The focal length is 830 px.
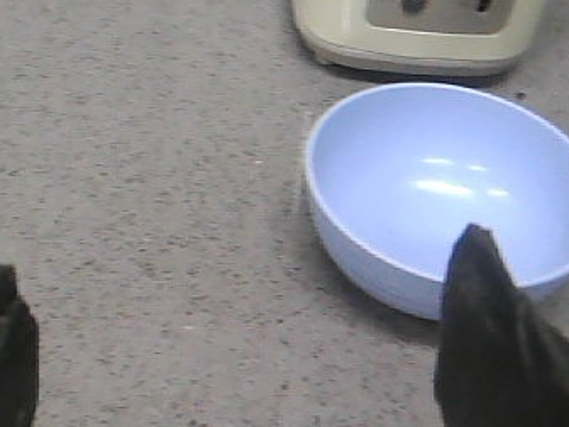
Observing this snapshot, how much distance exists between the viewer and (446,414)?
0.12m

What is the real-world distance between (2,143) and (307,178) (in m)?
0.18

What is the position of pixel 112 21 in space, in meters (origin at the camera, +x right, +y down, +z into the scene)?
(-0.111, -0.124, 0.529)

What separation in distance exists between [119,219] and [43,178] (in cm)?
4.9

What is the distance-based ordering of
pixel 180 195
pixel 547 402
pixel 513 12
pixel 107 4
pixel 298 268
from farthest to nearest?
pixel 107 4
pixel 513 12
pixel 180 195
pixel 298 268
pixel 547 402

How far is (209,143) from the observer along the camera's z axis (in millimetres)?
454

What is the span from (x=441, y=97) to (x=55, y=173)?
0.20 metres

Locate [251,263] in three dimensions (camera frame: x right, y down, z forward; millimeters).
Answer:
(-16, 23, 397)

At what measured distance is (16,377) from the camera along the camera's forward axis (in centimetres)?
10.6

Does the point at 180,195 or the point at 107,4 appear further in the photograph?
the point at 107,4

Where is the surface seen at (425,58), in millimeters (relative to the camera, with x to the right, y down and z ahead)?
(83, -91, 488)

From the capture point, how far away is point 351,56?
1.605ft

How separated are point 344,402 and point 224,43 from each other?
26.3 centimetres

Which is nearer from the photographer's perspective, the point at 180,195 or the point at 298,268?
the point at 298,268

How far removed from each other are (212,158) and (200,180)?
1.8 cm

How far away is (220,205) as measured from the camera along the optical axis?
0.42m

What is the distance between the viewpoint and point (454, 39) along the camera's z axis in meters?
0.48

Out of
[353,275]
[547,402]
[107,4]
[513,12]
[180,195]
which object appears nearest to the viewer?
[547,402]

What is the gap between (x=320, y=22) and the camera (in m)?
0.48

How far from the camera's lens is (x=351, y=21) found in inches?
18.62

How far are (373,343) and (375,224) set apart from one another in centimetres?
6.4

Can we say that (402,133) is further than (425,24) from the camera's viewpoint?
No

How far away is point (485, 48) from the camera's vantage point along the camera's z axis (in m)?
0.49
